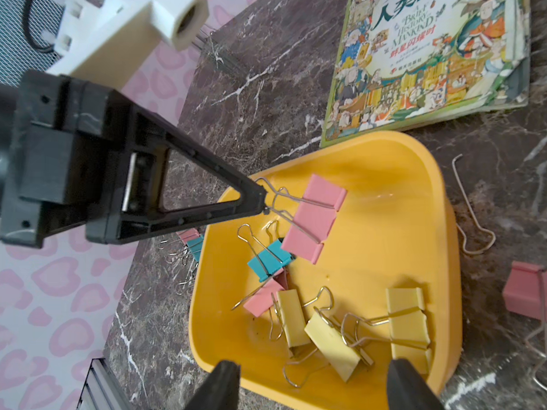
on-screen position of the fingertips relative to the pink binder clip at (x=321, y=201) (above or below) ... below
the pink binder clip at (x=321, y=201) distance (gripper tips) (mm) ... 108
